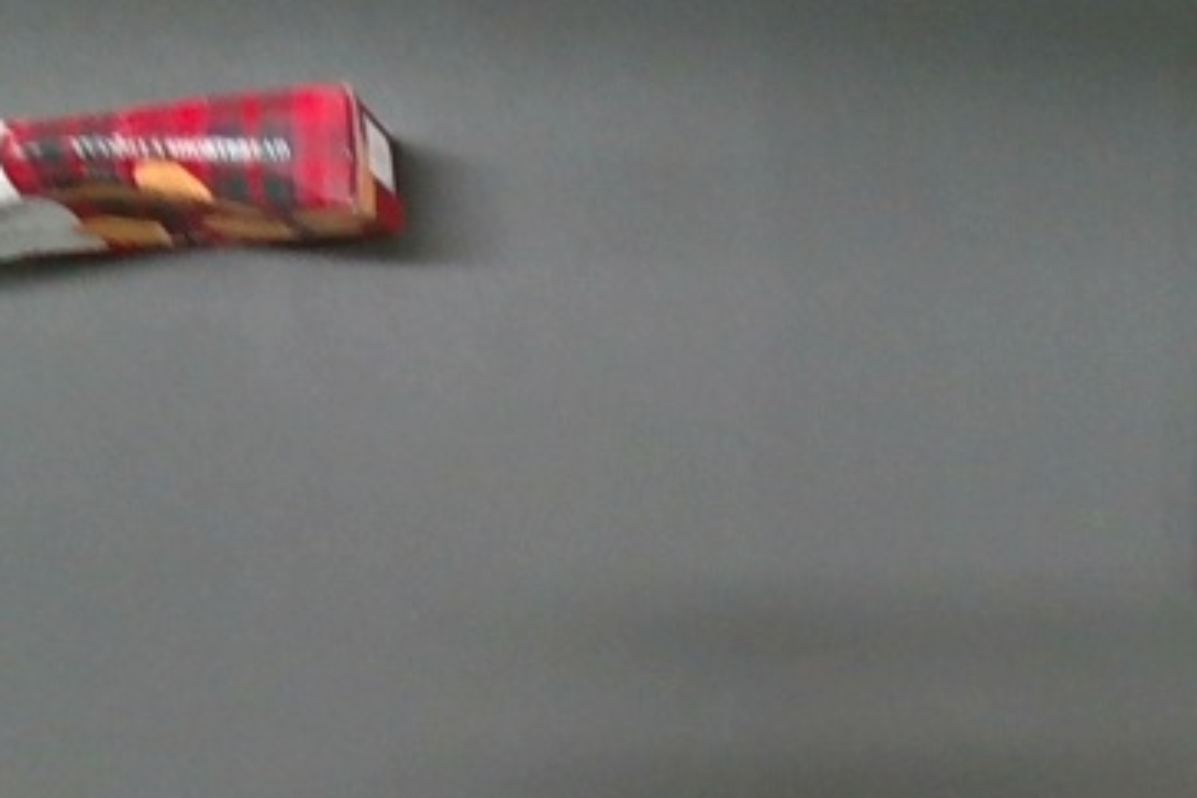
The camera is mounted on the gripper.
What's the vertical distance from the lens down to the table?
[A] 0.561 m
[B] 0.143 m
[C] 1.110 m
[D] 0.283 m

[A] 0.561 m

